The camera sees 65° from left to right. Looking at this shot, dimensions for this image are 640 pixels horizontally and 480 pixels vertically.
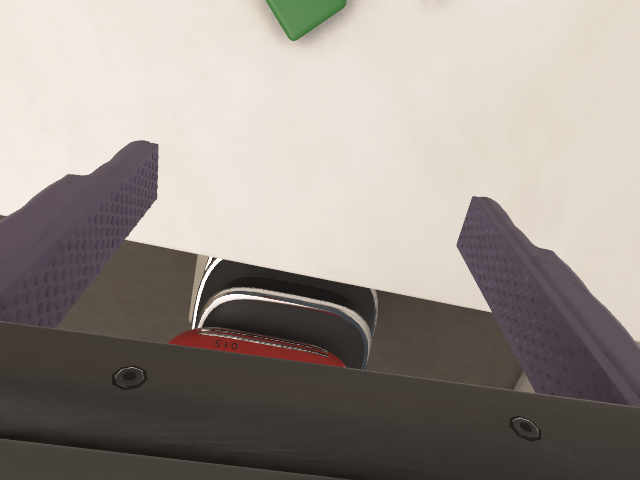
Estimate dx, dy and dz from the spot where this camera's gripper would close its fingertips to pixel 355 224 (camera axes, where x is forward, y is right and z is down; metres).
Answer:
(0.515, 0.054, -0.005)

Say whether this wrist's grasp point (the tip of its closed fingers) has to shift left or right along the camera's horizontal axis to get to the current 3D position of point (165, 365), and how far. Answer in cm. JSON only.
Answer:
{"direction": "left", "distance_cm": 2.1}

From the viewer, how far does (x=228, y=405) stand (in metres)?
0.069

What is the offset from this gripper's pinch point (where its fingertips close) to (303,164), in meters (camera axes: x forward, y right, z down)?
(0.475, -0.020, -0.085)

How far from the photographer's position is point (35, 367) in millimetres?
69

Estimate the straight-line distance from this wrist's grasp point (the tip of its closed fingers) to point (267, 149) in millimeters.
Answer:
482

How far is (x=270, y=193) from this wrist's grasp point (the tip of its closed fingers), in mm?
500

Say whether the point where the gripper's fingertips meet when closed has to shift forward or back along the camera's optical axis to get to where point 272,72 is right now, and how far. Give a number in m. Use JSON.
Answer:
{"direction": "forward", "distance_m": 0.421}

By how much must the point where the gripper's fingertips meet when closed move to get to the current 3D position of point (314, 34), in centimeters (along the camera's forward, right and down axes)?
(40.2, -0.4, -23.3)

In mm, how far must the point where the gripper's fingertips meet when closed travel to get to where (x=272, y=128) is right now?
475

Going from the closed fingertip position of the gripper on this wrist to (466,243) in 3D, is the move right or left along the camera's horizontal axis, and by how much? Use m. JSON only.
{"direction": "right", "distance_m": 0.063}

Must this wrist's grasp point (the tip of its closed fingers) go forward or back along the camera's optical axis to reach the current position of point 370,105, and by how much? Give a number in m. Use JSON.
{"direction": "forward", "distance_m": 0.440}

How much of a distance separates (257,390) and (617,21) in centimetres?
70.9

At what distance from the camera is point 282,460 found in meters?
0.063

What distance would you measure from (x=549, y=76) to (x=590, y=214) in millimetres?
215

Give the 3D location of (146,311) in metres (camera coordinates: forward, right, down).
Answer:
(1.674, -0.583, 0.240)

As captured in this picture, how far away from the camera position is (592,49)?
619 millimetres

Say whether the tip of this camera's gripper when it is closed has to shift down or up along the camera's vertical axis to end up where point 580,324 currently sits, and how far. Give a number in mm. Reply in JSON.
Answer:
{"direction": "down", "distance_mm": 40}

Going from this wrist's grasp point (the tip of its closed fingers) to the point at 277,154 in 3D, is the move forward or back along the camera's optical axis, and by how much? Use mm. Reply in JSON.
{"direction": "forward", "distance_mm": 468}

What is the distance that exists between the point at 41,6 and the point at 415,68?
0.458 meters
